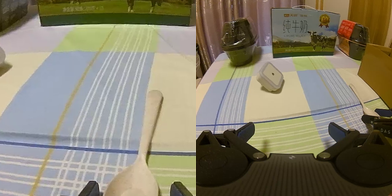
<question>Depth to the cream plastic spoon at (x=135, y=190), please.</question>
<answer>14.8 centimetres</answer>
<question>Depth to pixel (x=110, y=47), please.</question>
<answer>35.0 centimetres</answer>
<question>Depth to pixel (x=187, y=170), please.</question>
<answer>17.1 centimetres</answer>
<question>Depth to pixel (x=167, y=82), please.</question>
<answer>26.5 centimetres</answer>
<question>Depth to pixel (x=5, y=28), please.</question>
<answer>47.9 centimetres</answer>
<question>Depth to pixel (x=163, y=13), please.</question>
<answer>39.6 centimetres</answer>
